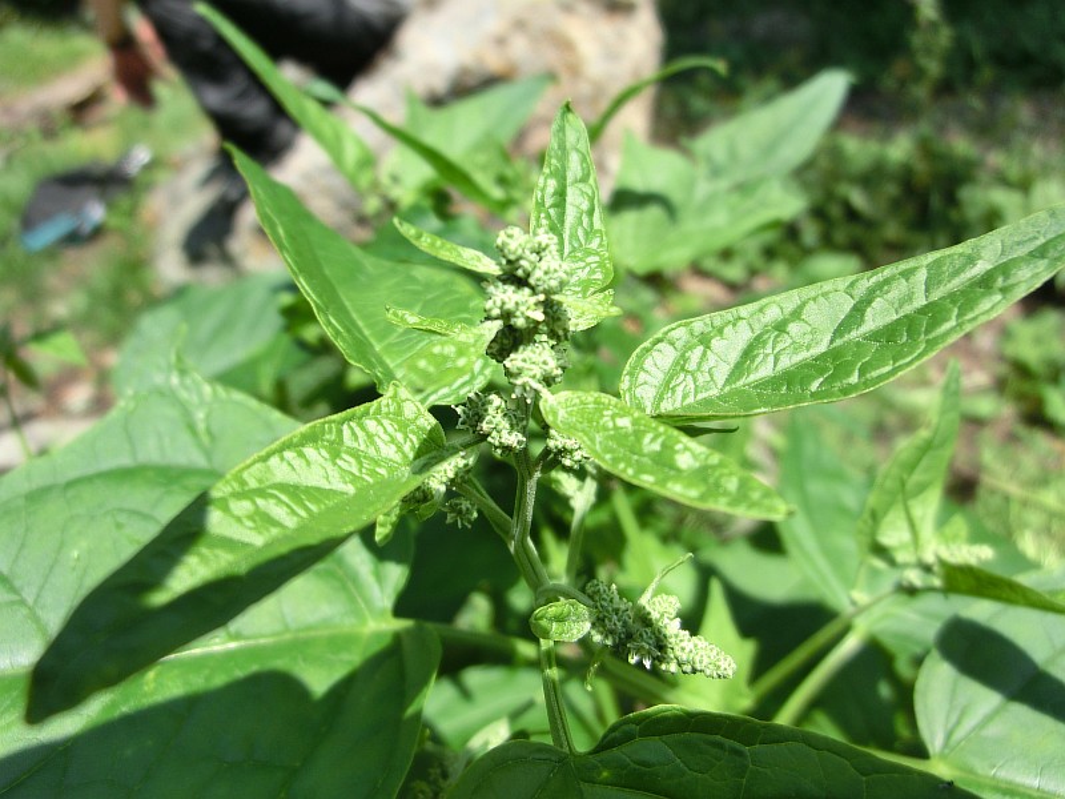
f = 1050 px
1. gripper aperture needed for the flower bud cluster @ [529, 312]?
(a) 0.025 m
(b) 0.012 m
b
2. Tell me how long the flower bud cluster @ [529, 312] is, end to end.
(a) 0.024 m
(b) 0.092 m
(c) 0.047 m
a
3. Q: distance between the green leaf @ [238, 543] and the flower bud cluster @ [529, 312]?
(a) 0.051 m
(b) 0.099 m
(c) 0.026 m
a
